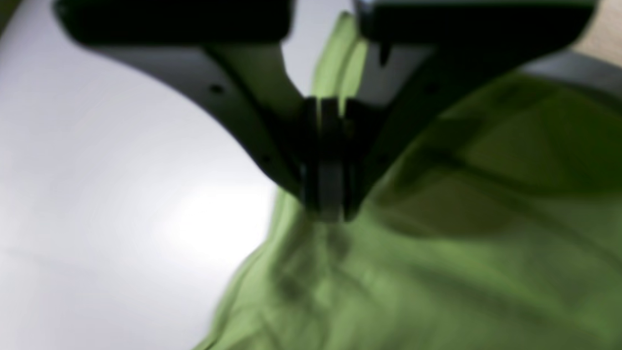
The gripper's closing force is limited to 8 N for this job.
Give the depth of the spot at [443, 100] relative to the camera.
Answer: 5.7 cm
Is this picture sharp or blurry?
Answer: Quite blurry
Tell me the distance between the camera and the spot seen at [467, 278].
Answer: 10.9 cm
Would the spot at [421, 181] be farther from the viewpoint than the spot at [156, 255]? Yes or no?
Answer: no
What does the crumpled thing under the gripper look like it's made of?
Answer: Fabric
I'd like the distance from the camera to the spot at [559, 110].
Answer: 10.7 cm
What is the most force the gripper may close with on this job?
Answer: The gripper may close with at most 8 N.
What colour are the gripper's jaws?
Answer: Black
